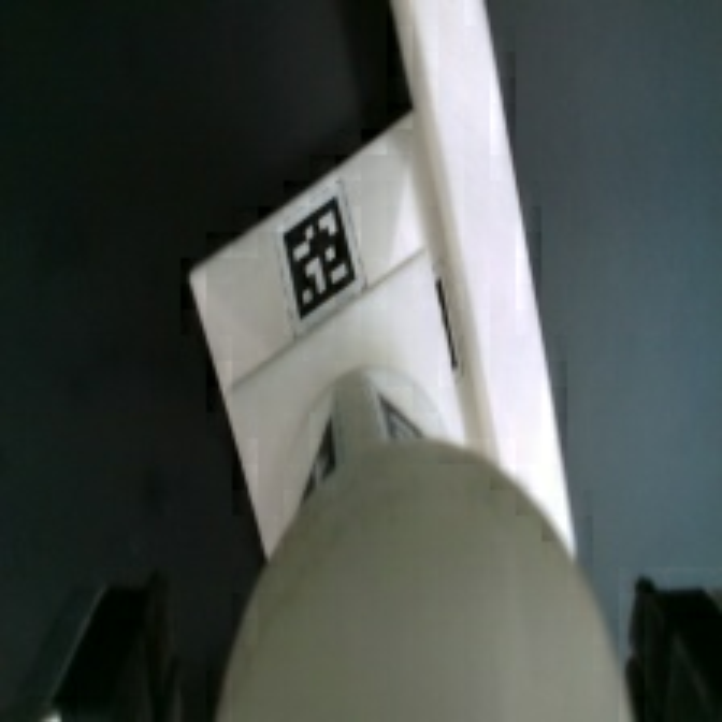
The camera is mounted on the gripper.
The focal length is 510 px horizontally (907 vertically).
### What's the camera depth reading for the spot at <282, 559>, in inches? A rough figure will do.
3

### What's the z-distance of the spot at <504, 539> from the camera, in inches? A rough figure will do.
3

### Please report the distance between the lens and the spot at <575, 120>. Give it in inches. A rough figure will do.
8

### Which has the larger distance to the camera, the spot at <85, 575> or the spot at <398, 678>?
spot at <85, 575>

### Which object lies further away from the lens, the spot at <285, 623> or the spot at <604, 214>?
spot at <604, 214>

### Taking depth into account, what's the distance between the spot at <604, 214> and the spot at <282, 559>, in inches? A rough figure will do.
7

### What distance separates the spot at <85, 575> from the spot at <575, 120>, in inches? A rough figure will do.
8

